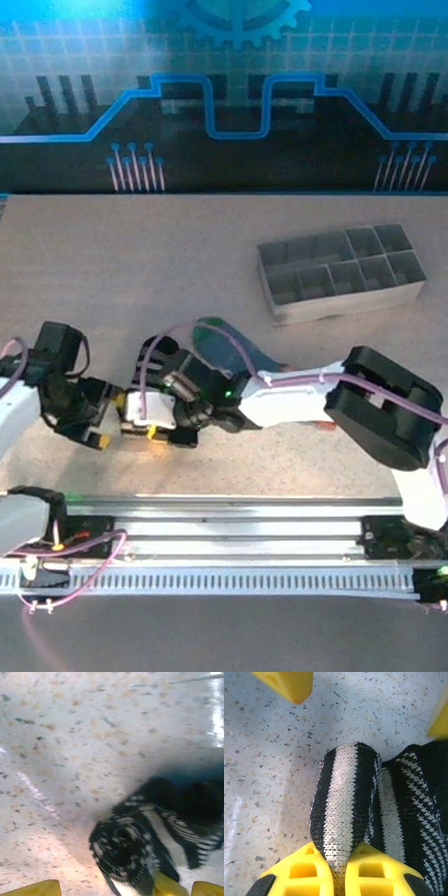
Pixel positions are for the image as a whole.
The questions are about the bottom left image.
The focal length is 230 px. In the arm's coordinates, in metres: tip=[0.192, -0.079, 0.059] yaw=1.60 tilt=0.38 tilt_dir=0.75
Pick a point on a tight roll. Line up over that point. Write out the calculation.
Tight roll: pixel (125, 844)
Going straight down, the gripper lands at: (106, 823)
Offset right in the image: about 0.008 m
Offset up in the image: about -0.008 m
Image right, in the arm's axes = (cos(yaw), sin(yaw)) = (cos(1.60), sin(1.60)) = (-0.029, 1.000)
Image up, in the arm's axes = (-sin(yaw), cos(yaw)) = (-1.000, -0.029)
Move = offset right * image right + offset up * image up = 0.008 * (-0.029, 1.000) + (-0.008) * (-1.000, -0.029) = (0.008, 0.008) m
New position = tip + move = (0.192, -0.079) + (0.008, 0.008) = (0.200, -0.071) m
Distance to move = sqrt(0.008^2 + 0.008^2) = 0.011 m
Lined up to begin with (within 0.02 m)? 0.011 < 0.02, so yes
